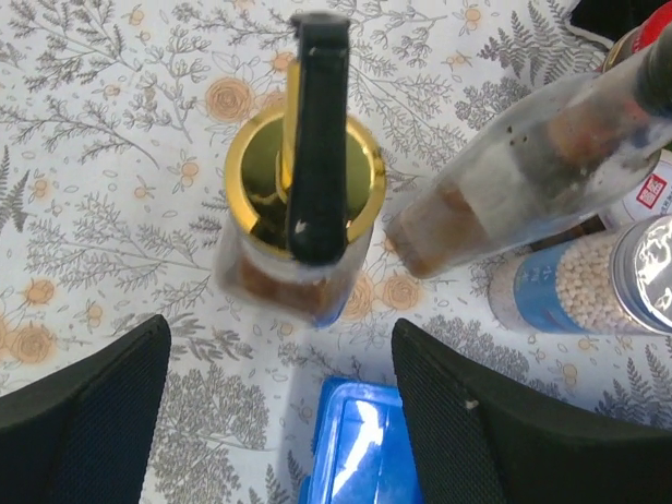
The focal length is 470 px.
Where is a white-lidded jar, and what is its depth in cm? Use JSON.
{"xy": [648, 278], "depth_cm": 21.2}
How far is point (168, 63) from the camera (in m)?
0.381
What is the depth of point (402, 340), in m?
0.136
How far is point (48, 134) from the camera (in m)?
0.370
